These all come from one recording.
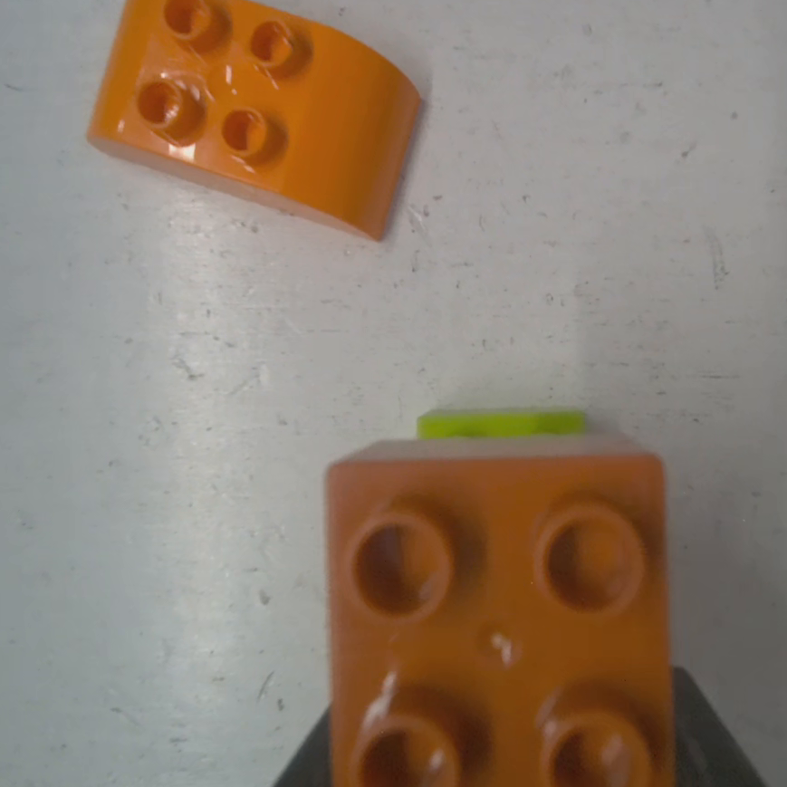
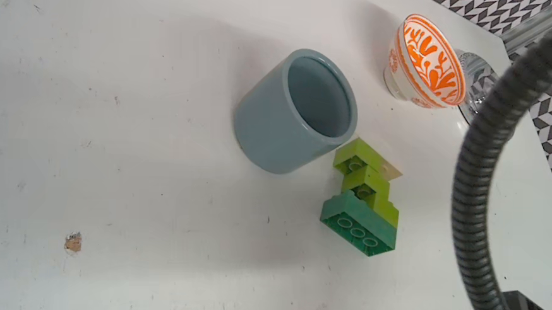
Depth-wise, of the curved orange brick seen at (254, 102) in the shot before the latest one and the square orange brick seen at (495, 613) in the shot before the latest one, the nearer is the square orange brick.
